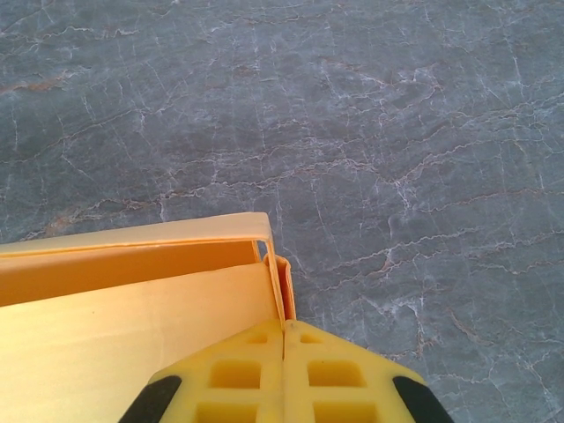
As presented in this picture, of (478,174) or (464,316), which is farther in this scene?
(478,174)

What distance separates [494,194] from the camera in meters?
0.217

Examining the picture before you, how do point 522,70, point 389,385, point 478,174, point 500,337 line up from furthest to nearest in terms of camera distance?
point 522,70 → point 478,174 → point 500,337 → point 389,385

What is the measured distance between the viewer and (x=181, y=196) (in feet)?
0.690

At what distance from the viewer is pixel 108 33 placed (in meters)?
0.241

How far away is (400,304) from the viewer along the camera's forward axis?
0.196 meters

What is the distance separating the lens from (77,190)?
0.687 feet

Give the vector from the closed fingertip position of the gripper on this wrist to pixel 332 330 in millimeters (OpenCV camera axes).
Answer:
(26, 32, 98)

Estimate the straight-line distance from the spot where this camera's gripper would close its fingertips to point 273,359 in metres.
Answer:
0.023

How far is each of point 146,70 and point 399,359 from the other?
0.791ft

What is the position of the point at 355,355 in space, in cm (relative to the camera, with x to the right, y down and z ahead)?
(1.5, 3.1, 7.2)

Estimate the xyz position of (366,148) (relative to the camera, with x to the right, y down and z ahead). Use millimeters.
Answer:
(52, -39, 223)

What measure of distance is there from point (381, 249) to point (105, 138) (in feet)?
0.611

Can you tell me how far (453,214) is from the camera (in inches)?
8.35

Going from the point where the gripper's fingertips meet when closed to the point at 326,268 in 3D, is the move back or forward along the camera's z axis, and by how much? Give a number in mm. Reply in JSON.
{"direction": "forward", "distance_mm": 108}

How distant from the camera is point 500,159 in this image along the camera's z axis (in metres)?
0.223

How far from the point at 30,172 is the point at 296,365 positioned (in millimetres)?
222

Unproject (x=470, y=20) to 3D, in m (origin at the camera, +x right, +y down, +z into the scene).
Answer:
(0.137, -0.140, 0.254)

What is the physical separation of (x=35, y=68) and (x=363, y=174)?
0.232 metres

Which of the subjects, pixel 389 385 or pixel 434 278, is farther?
pixel 434 278

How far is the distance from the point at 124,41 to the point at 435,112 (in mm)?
221

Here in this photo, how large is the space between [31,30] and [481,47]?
321 millimetres

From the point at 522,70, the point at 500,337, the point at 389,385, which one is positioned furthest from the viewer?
the point at 522,70

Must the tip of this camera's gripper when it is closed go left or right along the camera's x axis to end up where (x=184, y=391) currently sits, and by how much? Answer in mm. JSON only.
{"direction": "left", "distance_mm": 18}

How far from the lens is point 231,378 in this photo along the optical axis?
7.3 cm

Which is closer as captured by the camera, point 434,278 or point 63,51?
point 434,278

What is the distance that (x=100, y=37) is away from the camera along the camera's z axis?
24.0 cm
